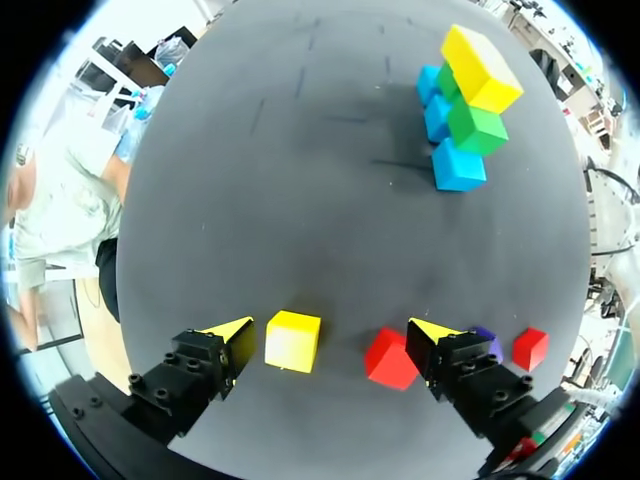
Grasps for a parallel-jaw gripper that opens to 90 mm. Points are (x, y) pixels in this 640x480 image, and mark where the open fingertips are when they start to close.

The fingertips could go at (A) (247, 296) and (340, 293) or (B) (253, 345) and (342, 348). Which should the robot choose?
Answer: B

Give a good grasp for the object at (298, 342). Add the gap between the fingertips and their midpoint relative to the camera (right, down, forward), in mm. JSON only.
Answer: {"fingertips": [[260, 328], [333, 342]], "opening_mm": 53, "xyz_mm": [-24, 65, 137]}

